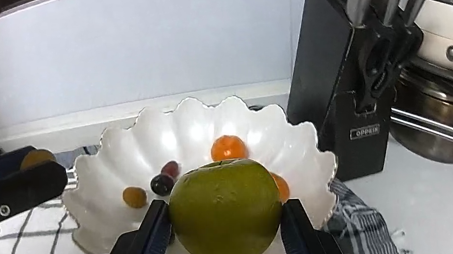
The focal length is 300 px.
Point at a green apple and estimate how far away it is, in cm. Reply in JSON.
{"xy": [224, 211], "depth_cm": 10.7}
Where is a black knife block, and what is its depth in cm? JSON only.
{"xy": [351, 93], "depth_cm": 30.0}
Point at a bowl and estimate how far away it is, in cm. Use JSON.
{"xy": [297, 151], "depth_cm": 34.0}
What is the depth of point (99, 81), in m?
0.425
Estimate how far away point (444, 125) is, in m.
0.311
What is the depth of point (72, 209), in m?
0.257
